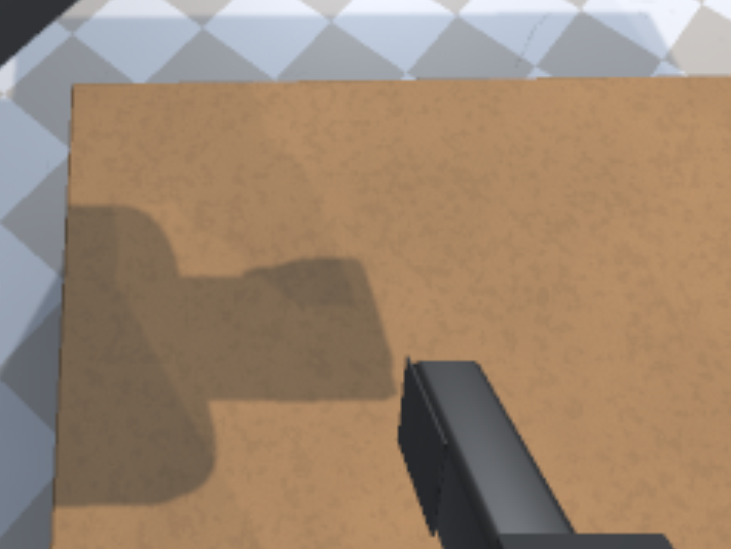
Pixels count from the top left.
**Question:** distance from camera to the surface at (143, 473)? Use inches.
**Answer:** 6.9 in or so.

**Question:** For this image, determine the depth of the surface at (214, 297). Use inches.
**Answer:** The camera is 7.5 in from the surface at (214, 297).

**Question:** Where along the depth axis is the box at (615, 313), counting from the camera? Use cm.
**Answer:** Approximately 21.3 cm.

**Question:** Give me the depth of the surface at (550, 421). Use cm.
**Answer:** 20.1 cm from the camera.

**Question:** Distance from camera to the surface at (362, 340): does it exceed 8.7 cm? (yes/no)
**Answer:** Yes

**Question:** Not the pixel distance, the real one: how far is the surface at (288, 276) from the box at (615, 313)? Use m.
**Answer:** About 0.080 m apart.

